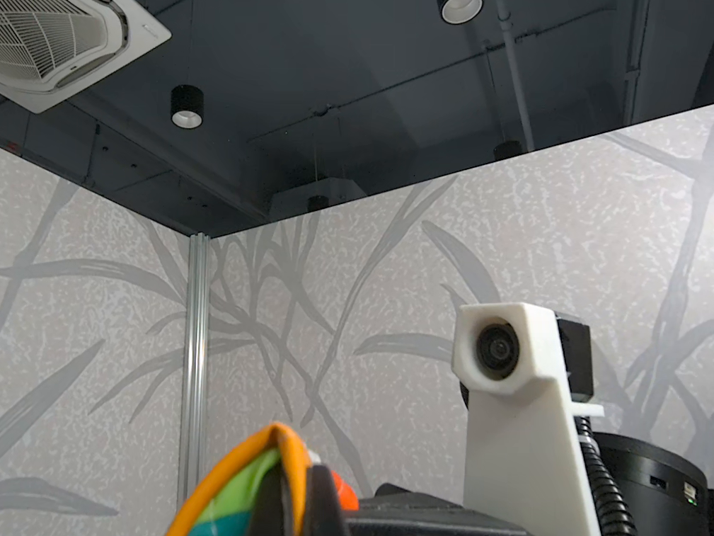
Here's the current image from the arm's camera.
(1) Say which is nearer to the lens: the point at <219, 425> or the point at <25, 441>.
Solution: The point at <25, 441>.
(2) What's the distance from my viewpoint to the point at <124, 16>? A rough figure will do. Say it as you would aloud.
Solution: One hundred seventy-nine centimetres.
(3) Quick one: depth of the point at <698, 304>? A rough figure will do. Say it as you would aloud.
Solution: Sixty-seven centimetres.
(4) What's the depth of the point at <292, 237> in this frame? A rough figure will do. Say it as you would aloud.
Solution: Ninety-two centimetres.
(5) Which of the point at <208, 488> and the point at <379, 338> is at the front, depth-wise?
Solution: The point at <208, 488>.
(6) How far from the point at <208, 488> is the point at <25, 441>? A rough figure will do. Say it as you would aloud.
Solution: Sixty-nine centimetres.
